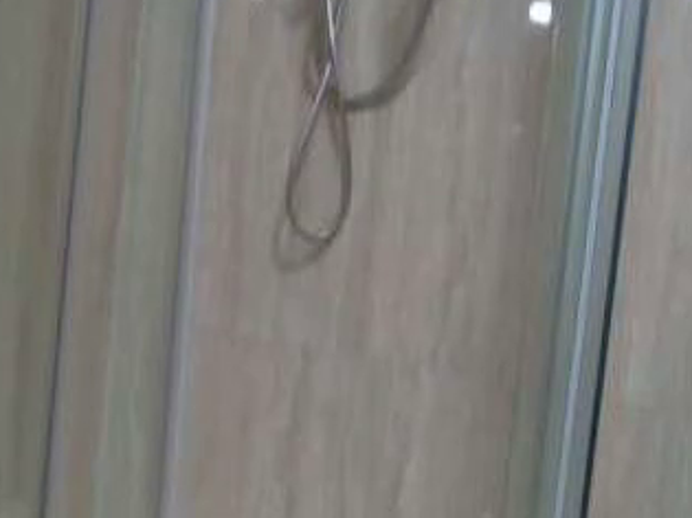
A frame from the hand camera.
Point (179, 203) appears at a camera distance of 65.8 centimeters.
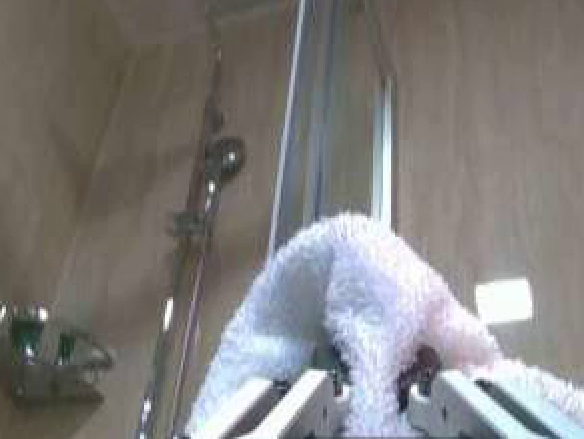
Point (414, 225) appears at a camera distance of 144.5 centimeters.
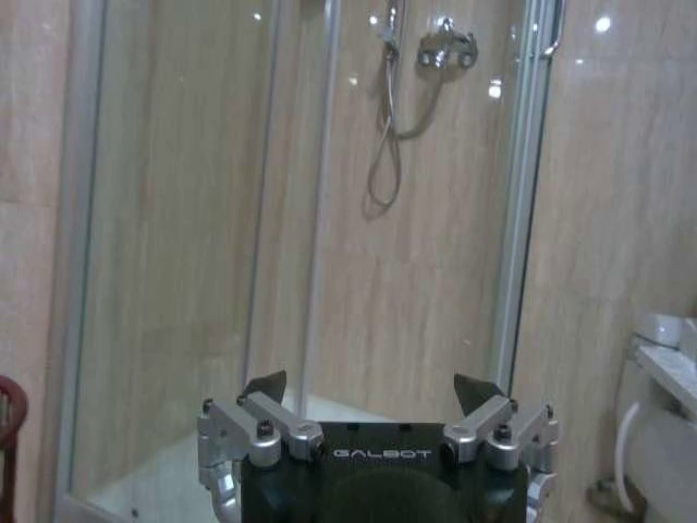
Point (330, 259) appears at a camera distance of 139.3 centimeters.
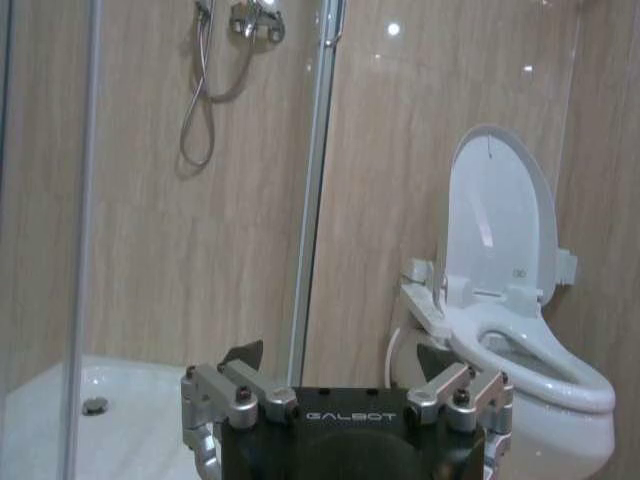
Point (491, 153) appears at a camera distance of 119.4 centimeters.
